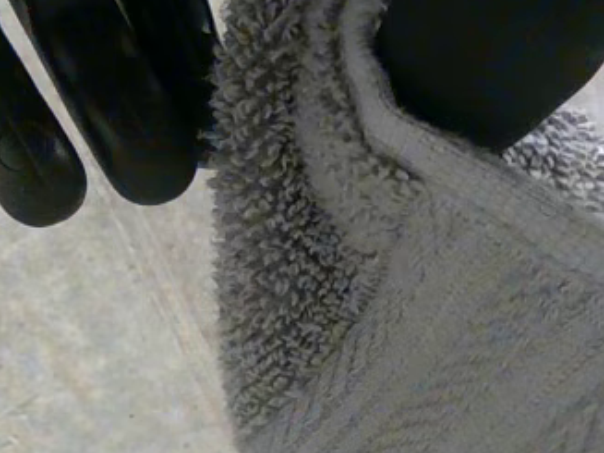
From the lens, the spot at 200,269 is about 0.656 meters away.
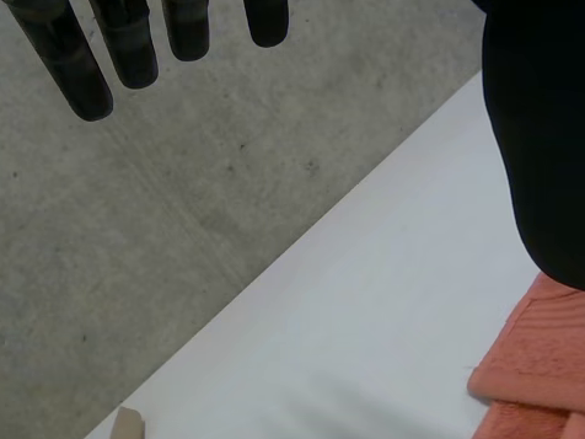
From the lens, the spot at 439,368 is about 0.314 meters away.
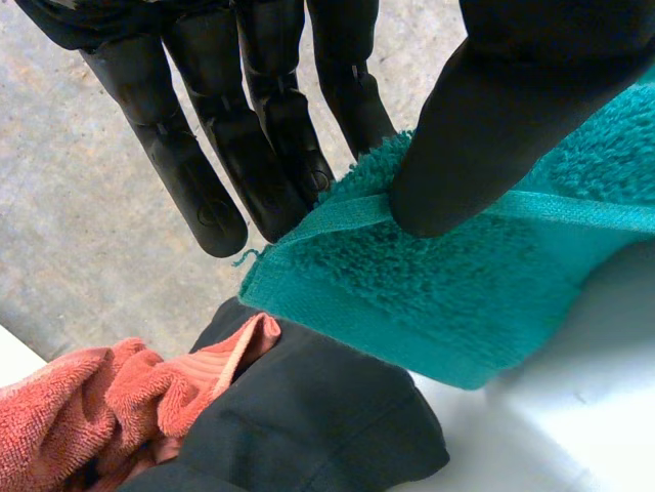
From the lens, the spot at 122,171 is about 0.584 meters away.
